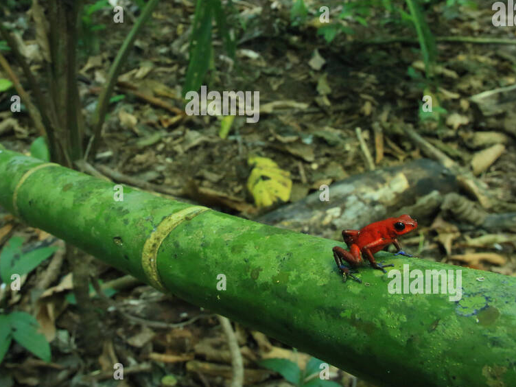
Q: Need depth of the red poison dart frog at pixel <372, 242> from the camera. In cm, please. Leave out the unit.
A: 14.0
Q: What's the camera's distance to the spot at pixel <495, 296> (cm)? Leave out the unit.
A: 12.3
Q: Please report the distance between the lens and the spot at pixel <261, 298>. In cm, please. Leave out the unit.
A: 14.2
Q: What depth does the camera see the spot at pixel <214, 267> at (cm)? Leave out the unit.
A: 15.1
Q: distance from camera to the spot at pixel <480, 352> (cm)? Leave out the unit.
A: 11.8
